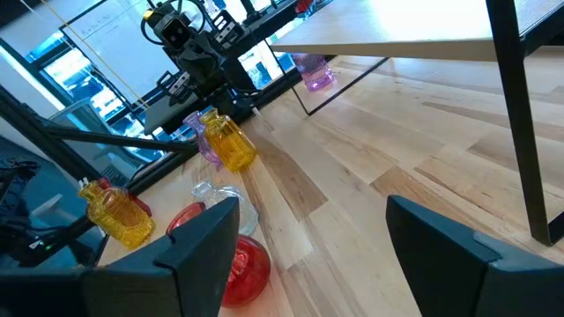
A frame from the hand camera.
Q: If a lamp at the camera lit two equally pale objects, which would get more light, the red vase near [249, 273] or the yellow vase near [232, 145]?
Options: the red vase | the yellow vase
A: the red vase
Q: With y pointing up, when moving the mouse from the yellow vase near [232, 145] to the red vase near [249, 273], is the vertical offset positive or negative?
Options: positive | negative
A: negative
